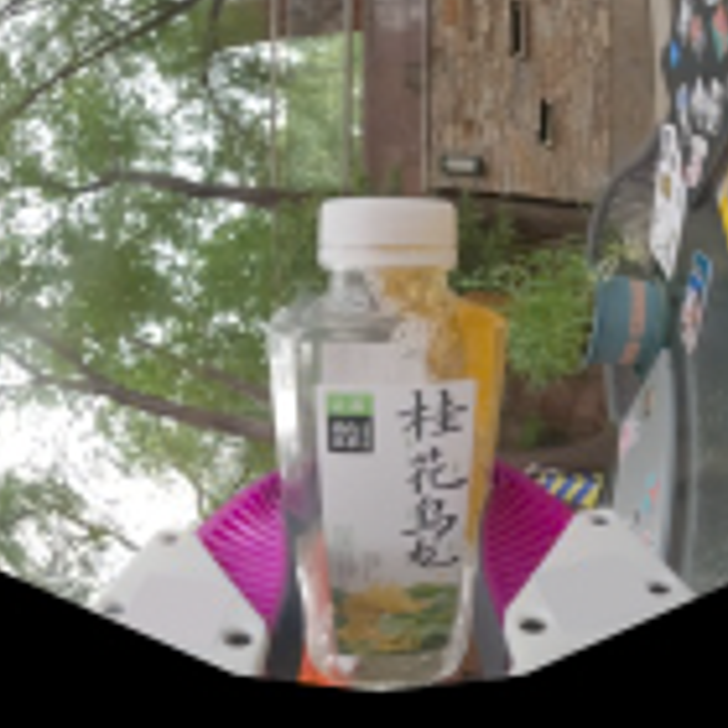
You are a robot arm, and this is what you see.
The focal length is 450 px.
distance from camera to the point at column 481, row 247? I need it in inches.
113.6 inches
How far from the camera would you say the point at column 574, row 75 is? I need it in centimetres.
242.2 centimetres
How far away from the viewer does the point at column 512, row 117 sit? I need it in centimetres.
273.7 centimetres
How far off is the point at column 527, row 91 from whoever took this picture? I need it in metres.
2.611 metres
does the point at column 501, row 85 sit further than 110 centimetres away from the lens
Yes
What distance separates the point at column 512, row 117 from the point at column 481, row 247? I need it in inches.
39.1 inches
